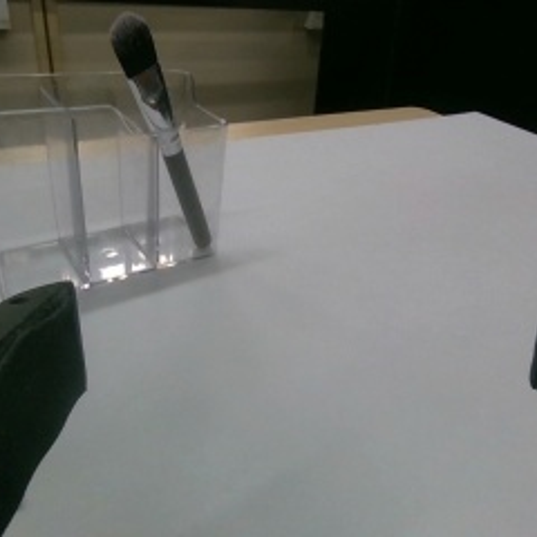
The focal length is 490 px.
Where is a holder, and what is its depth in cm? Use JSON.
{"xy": [83, 222], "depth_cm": 24.6}
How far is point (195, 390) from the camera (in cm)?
22.0
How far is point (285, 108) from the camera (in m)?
1.95
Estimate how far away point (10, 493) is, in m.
0.07
